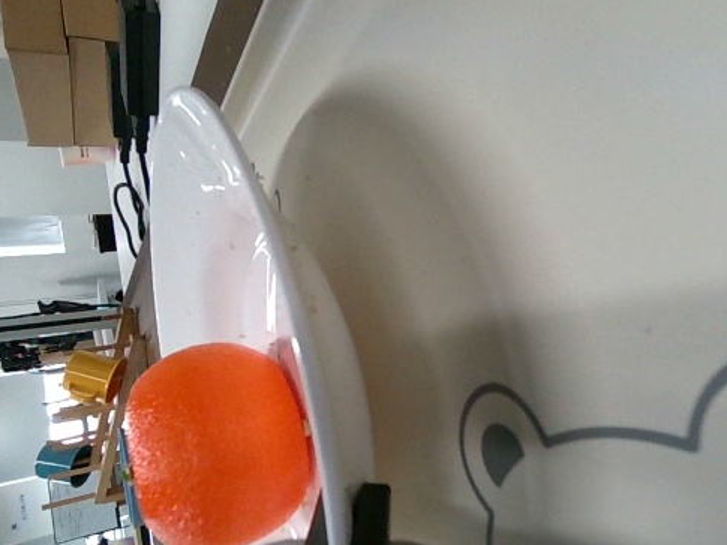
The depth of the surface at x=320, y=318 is 15.0 cm.
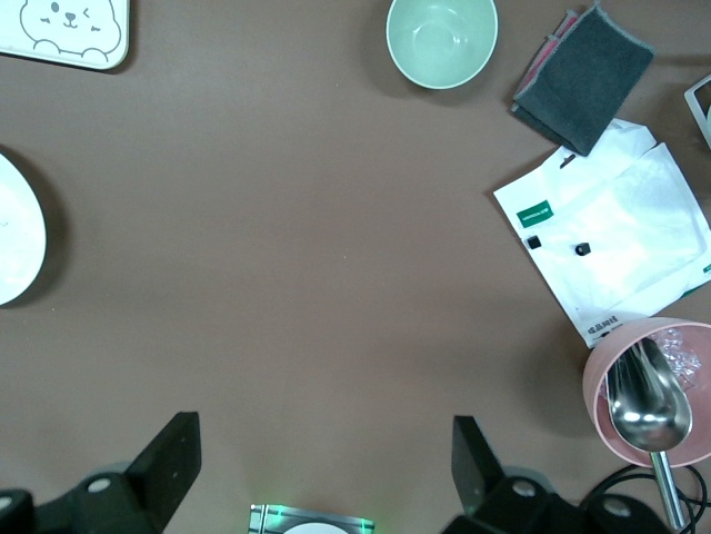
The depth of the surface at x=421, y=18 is 49.2 cm.
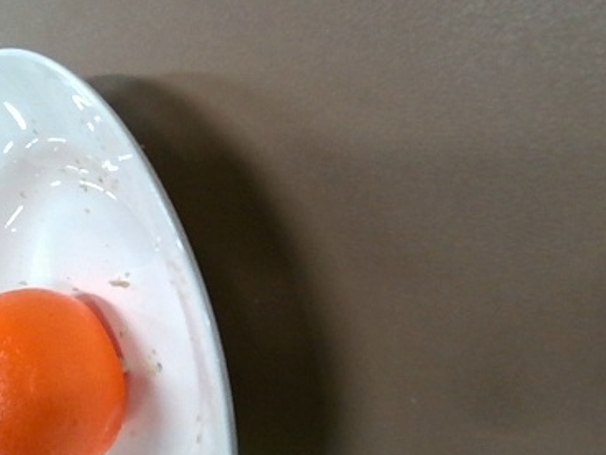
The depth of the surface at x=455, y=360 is 15.2 cm.
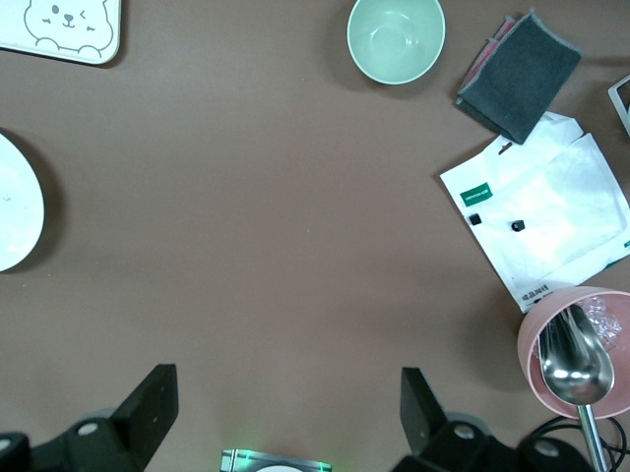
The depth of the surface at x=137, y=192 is 55.9 cm.
